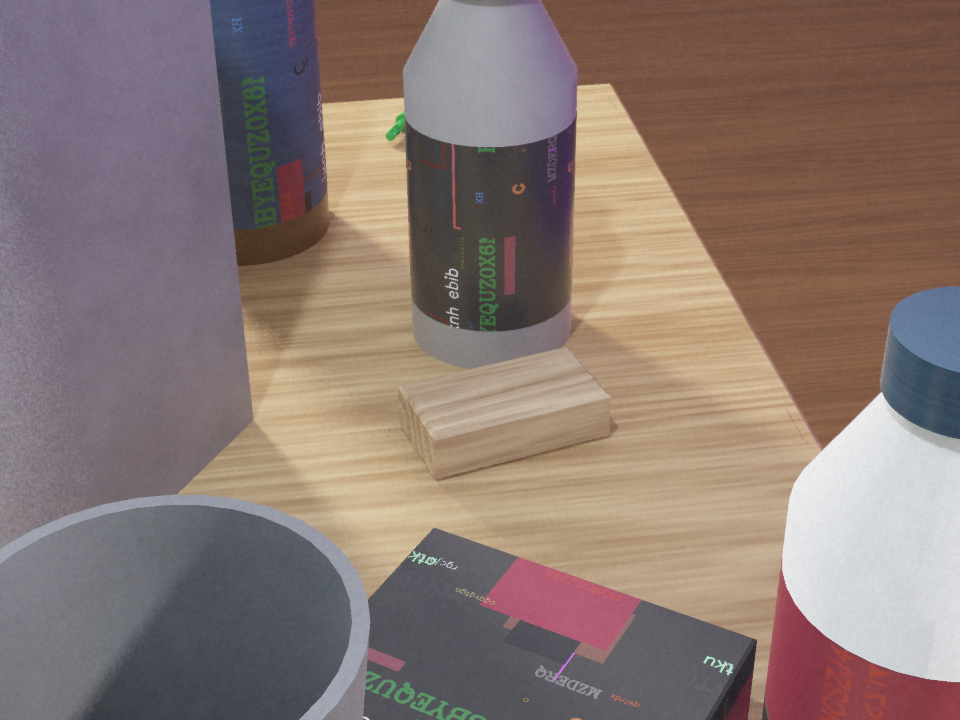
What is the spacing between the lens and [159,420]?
0.441 m

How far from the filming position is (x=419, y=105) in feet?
1.555

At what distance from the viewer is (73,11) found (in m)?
0.367

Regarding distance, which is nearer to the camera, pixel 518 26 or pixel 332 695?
pixel 332 695

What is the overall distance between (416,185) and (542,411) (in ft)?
0.276

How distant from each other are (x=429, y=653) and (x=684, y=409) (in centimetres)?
16.2

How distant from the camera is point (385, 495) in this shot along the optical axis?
45.7 cm

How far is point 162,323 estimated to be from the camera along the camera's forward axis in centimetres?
43.1

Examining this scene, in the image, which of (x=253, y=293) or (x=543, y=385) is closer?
(x=543, y=385)

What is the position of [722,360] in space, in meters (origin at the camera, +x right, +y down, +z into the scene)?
(0.080, 0.000, 0.517)

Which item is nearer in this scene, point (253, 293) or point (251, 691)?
point (251, 691)

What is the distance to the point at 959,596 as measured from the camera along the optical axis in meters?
0.269

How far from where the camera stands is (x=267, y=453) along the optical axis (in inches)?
18.71

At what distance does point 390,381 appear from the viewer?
0.508 meters

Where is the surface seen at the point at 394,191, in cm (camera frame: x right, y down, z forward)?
(-3.4, -6.7, 62.4)

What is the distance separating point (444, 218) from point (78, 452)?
14.0cm

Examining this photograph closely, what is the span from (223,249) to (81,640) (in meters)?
0.183

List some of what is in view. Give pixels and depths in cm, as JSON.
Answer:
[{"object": "bolt", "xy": [396, 127], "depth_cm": 66.2}]
